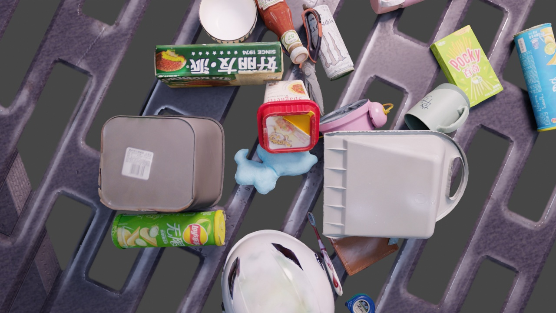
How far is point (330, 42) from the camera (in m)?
0.794
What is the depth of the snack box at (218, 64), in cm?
79.2
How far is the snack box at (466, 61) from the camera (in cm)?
84.3
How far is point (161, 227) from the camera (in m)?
0.763
